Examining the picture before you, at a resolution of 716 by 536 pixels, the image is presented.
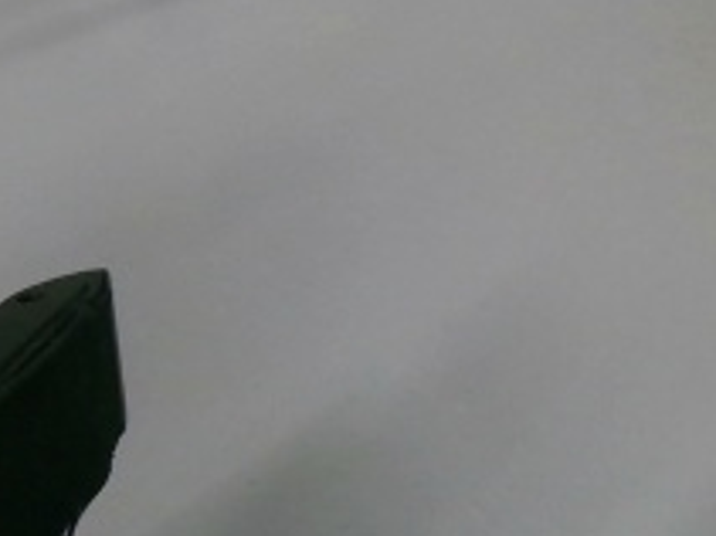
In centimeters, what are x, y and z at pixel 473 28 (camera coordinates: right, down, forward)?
(3.5, -7.2, 22.1)

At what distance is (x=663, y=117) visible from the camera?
203 mm

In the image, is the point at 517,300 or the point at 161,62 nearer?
the point at 517,300

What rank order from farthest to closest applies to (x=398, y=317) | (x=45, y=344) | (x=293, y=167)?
(x=293, y=167)
(x=398, y=317)
(x=45, y=344)

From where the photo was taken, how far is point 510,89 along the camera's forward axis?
206mm

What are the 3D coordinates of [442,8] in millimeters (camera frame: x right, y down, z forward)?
(26, -80, 226)

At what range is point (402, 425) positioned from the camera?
5.78 inches

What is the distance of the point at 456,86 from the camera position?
20.6cm

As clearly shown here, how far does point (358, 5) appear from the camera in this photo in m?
0.23

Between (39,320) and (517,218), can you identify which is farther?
(517,218)

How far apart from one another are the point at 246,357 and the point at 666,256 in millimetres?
102

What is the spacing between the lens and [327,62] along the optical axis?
0.21m

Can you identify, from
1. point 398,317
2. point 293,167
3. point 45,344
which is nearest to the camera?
point 45,344

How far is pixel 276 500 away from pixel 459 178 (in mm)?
92

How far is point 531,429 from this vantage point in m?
0.15

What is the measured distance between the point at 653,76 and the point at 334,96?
0.309ft

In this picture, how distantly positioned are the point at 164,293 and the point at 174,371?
0.063 ft

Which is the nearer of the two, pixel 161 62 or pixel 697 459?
pixel 697 459

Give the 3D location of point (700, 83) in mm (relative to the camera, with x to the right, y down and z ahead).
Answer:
(100, -54, 213)

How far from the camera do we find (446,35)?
0.22 m

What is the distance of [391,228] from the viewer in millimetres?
175

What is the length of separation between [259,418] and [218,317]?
25 millimetres
